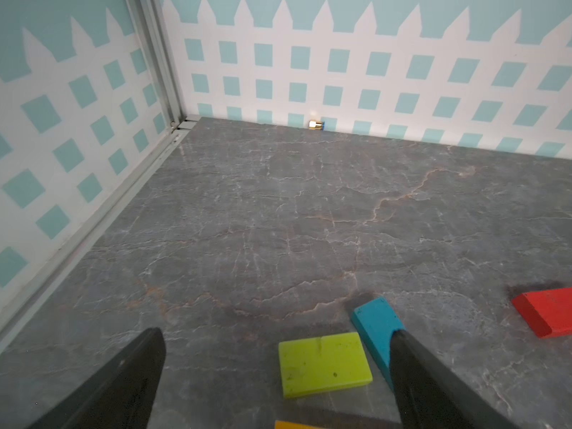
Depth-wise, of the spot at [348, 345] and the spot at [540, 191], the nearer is the spot at [348, 345].
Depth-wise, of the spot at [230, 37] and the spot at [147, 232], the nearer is the spot at [147, 232].
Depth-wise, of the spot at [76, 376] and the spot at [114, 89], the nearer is the spot at [76, 376].
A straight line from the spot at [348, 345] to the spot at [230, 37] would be 42.1 cm long.
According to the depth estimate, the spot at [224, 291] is 21.2 cm from the camera.
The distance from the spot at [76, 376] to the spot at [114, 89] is 33.5 cm.
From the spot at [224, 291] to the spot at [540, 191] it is 40.9 cm.
